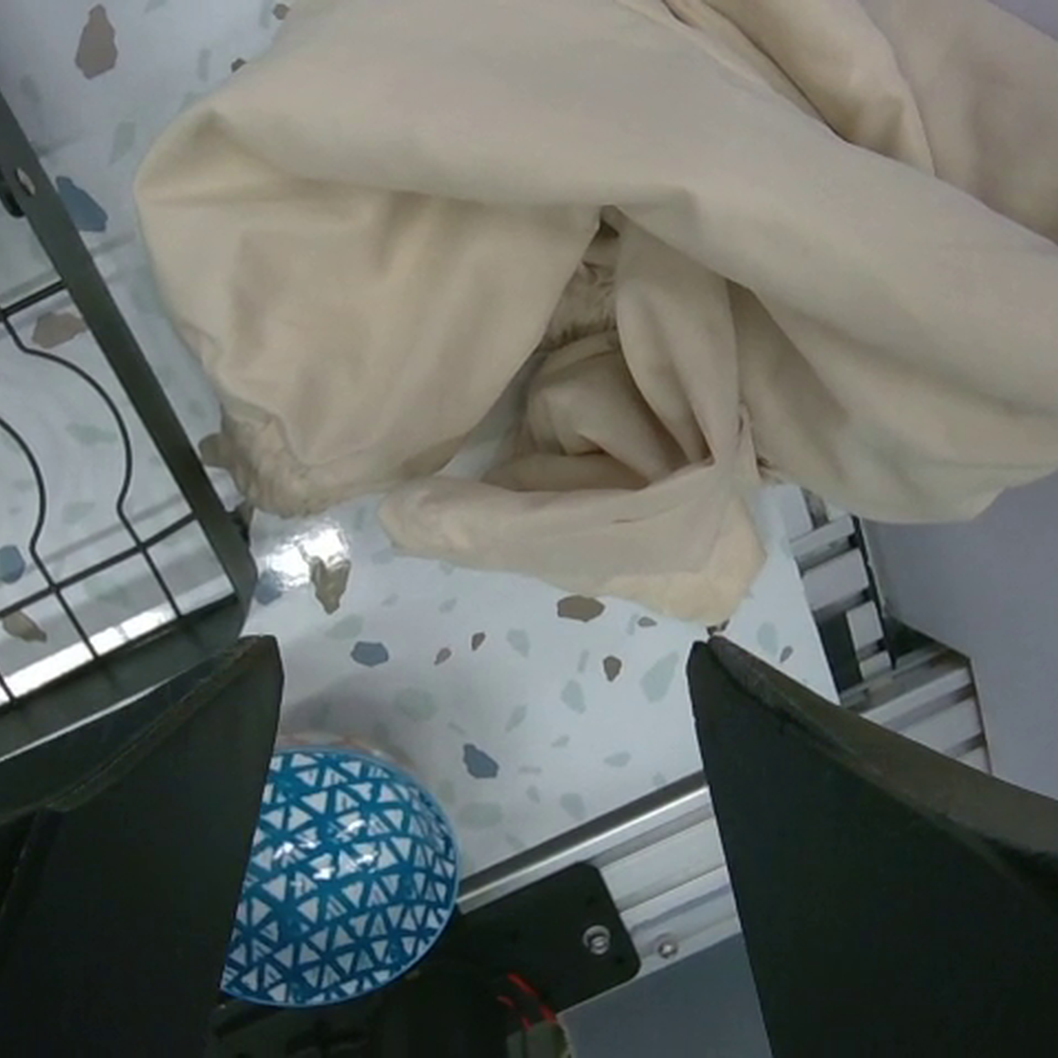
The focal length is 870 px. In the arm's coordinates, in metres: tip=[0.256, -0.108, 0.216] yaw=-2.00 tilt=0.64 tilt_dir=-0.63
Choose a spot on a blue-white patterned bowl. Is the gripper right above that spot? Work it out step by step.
Blue-white patterned bowl: at (344, 871)
Going straight down, the gripper lands at: (427, 502)
Offset right in the image: about -0.034 m
Offset up in the image: about -0.183 m
Image right, in the arm's axes = (cos(yaw), sin(yaw)) = (cos(-2.00), sin(-2.00)) = (-0.416, -0.909)
Image up, in the arm's axes = (-sin(yaw), cos(yaw)) = (0.909, -0.416)
Move = offset right * image right + offset up * image up = -0.034 * (-0.416, -0.909) + (-0.183) * (0.909, -0.416) = (-0.152, 0.107) m
Goal = tip + move = (0.256, -0.108) + (-0.152, 0.107) = (0.104, -0.001) m
Length of the move = sqrt((-0.152)^2 + 0.107^2) = 0.186 m
Lined up (within 0.02 m)? 0.186 >= 0.02, so no
